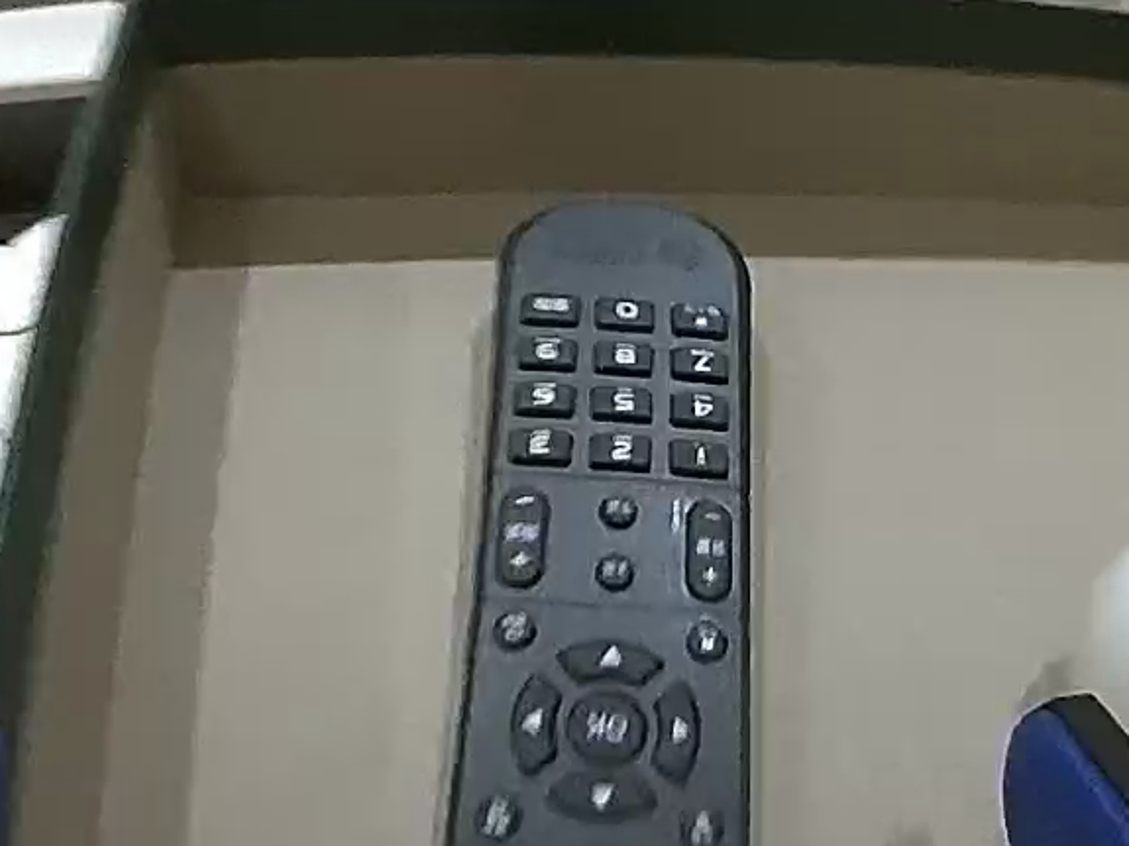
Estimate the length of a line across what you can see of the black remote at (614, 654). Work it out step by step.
Actual size: about 4.2 cm
Edges: (469, 654), (744, 655)
Apparent size = sqrt((744 - 469)^2 + (655 - 654)^2) = 275 px
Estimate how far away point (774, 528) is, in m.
0.207
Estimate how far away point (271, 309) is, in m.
0.232
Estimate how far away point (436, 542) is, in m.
0.205
